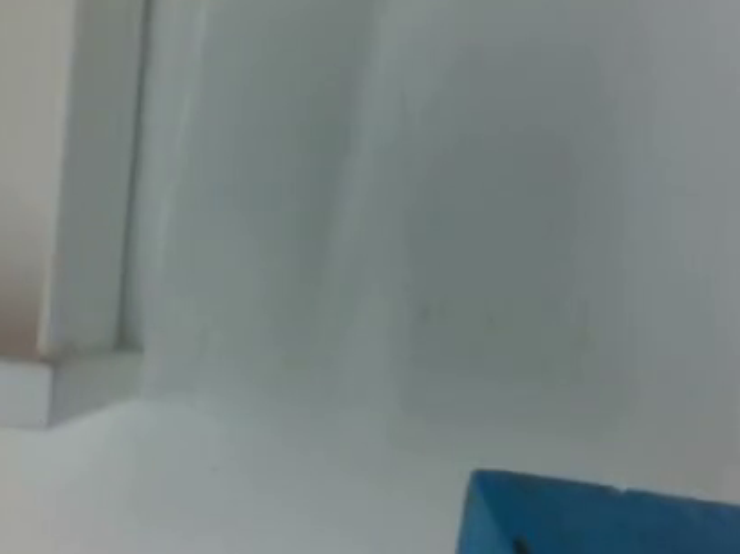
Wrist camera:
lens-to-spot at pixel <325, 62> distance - 28 centimeters
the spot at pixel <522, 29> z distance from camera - 28 centimeters
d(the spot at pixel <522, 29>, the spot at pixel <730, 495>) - 12 centimeters
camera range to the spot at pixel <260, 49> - 28 centimeters
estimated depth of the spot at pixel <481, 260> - 27 centimeters
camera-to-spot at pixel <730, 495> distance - 26 centimeters
